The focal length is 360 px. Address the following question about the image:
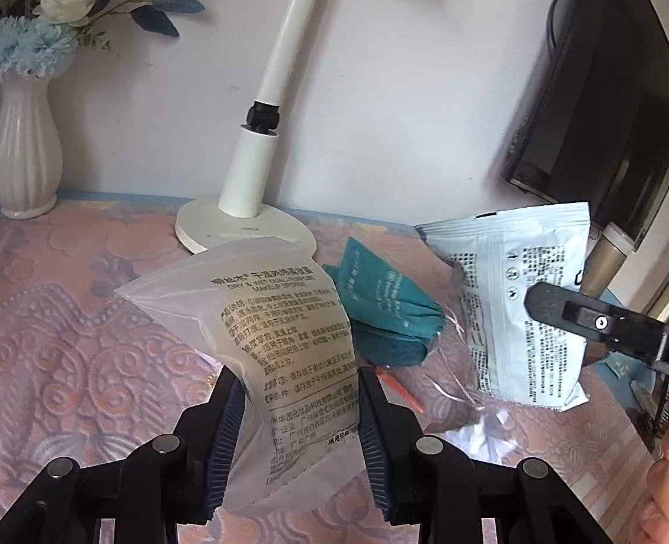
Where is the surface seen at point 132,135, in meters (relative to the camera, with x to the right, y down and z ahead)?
(-0.235, -0.165, 0.359)

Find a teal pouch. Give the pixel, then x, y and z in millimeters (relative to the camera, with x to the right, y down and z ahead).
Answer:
(382, 301), at (45, 28, 341)

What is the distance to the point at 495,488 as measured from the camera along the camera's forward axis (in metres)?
0.07

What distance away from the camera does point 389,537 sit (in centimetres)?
18.4

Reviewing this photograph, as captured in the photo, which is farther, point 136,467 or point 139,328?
point 139,328

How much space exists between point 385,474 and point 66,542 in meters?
0.07

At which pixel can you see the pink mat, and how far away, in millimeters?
[22,360], 169 millimeters

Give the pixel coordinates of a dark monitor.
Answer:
(612, 101)

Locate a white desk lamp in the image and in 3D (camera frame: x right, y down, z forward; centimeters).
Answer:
(252, 183), at (-8.9, -9.8, 38.4)

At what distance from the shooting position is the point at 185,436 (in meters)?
0.07

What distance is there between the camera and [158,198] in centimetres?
41.1

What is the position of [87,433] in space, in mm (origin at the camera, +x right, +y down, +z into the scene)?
(-143, 96, 161)

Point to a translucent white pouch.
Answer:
[276, 325]

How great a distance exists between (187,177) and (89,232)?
6.31 inches

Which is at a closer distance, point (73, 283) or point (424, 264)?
point (73, 283)

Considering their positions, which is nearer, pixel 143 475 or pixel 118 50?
pixel 143 475

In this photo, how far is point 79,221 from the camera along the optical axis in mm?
307

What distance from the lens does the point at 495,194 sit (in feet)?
2.16

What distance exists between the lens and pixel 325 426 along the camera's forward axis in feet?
0.37

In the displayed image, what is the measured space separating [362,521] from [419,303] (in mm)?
221

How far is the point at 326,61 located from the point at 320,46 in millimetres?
22

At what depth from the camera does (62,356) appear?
18.9cm
